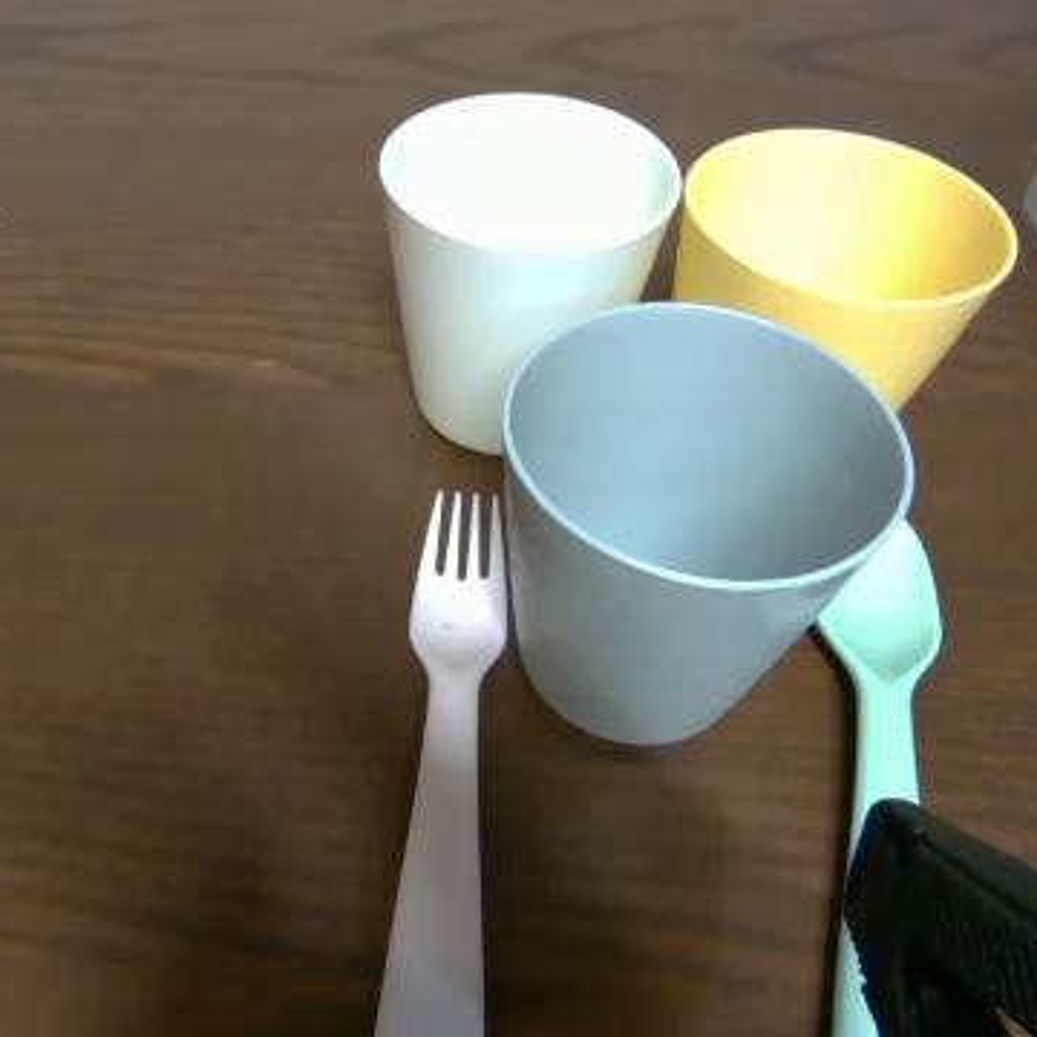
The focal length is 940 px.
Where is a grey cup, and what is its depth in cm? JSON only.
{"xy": [707, 445], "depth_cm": 21.9}
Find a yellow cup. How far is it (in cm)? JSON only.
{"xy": [848, 240], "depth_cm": 25.8}
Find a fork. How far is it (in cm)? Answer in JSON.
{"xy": [424, 983], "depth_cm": 19.1}
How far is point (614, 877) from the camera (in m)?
0.208
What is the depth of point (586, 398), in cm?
21.1
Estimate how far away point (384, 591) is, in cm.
25.8
